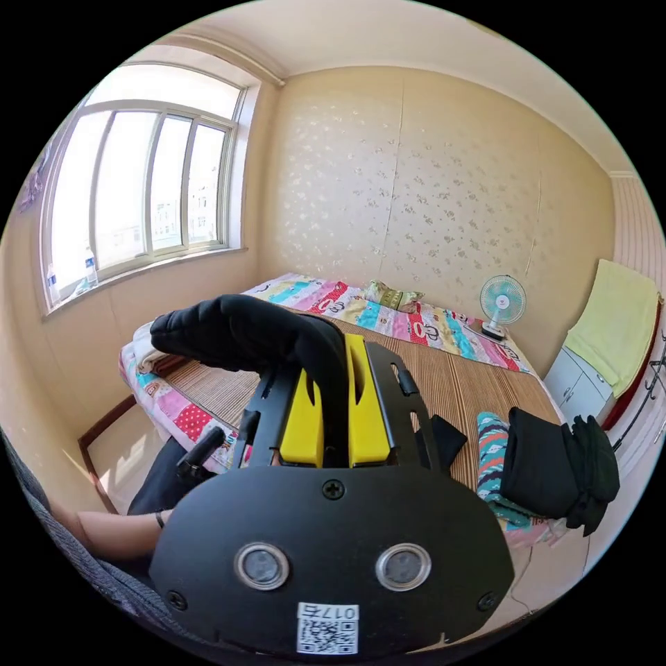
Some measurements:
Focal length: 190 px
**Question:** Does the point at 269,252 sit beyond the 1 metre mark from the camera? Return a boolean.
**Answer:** True

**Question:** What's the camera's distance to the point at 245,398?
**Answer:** 0.76 metres

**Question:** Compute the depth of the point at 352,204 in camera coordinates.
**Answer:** 1.80 metres

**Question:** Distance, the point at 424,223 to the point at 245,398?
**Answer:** 2.14 metres

